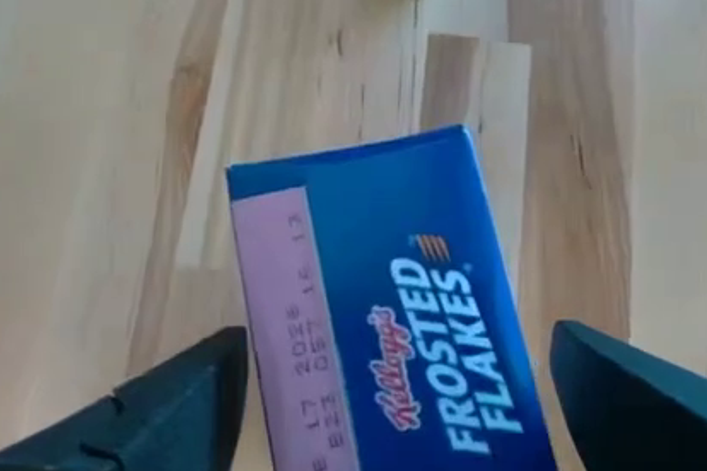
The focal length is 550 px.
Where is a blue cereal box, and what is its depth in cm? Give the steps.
Position in the image: (393, 376)
Opposite edges: (259, 379), (520, 333)
Size in pixels = √((520 - 259)² + (379 - 333)²) = 265 px
Real size ≈ 4.2 cm
Distance from the camera = focal length × real size / size in pixels = 550 × 4.2 / 265 = 8.7 cm
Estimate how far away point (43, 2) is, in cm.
23.5
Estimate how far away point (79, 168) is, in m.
0.22
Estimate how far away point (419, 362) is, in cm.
8.7
